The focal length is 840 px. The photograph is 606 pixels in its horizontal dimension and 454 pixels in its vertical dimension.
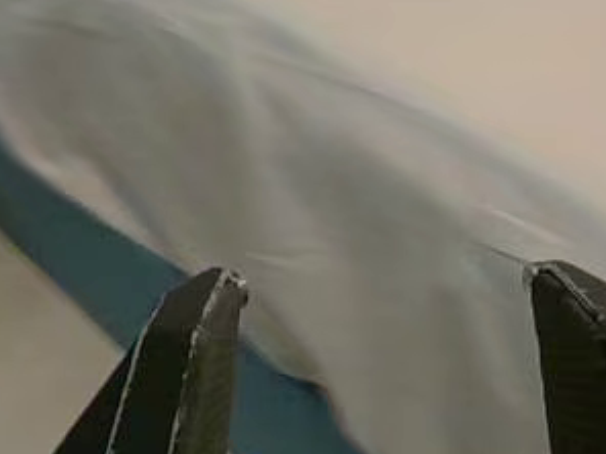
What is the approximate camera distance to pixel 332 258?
1.381 feet

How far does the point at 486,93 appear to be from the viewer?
37.4 centimetres

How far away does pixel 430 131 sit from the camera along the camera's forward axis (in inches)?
14.38

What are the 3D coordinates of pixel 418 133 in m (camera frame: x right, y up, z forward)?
(0.052, 0.041, 0.368)

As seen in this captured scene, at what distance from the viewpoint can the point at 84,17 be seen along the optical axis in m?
0.515

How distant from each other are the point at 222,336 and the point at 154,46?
0.403 meters

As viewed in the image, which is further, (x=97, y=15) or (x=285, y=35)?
(x=97, y=15)

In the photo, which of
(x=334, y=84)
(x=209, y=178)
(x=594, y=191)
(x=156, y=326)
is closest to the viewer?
(x=156, y=326)

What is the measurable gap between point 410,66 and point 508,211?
0.294 ft

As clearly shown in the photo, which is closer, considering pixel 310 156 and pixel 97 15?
pixel 310 156

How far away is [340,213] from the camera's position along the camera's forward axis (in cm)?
40.6

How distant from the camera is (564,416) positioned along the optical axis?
0.095 meters

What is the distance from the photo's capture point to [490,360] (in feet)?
1.207

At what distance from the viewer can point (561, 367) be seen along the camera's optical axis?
0.317 ft

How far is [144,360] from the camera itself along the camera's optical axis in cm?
8.5

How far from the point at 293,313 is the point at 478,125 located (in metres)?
0.158

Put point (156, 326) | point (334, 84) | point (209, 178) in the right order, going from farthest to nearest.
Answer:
point (209, 178) → point (334, 84) → point (156, 326)

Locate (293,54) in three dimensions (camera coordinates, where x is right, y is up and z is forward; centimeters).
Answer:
(-0.4, 8.5, 41.0)

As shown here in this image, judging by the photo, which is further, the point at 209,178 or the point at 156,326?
the point at 209,178

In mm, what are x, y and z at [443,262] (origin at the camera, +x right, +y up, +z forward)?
(63, -16, 369)

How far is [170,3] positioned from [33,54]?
0.166 m

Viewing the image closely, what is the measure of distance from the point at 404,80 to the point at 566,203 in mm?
96

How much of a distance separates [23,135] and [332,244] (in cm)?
33.8
